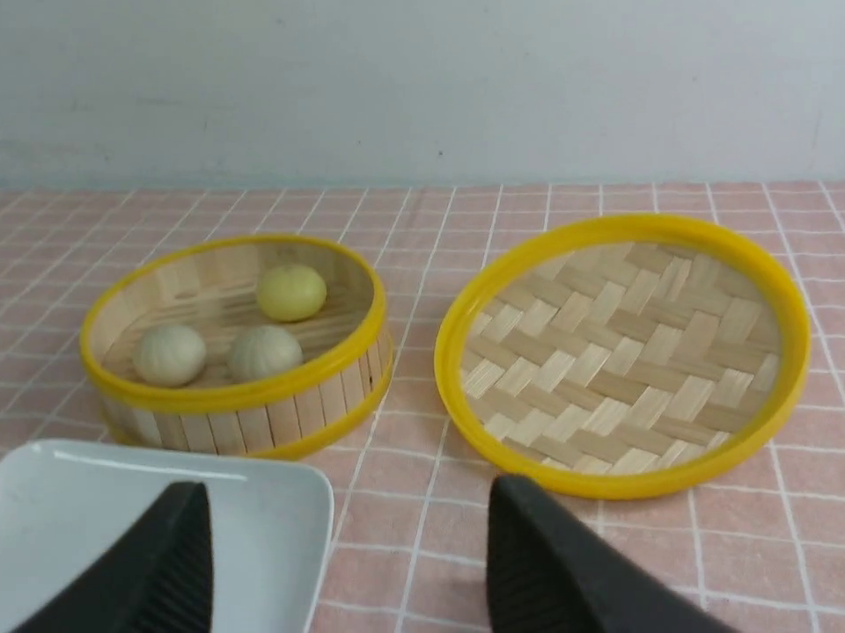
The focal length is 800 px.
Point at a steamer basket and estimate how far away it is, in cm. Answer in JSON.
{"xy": [280, 416], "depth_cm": 50.7}
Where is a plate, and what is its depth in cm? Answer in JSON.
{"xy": [69, 491], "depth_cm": 52.3}
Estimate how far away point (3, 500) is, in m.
0.517
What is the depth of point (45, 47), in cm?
91.8
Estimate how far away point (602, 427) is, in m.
0.486
